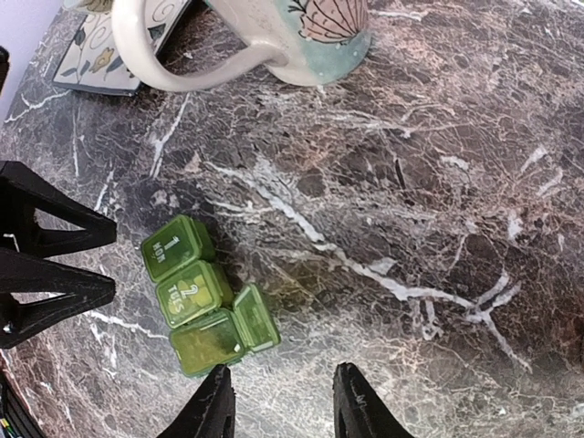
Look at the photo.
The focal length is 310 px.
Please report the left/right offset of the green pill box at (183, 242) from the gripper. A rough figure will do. left: 6 cm
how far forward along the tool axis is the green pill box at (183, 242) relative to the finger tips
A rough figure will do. about 8 cm
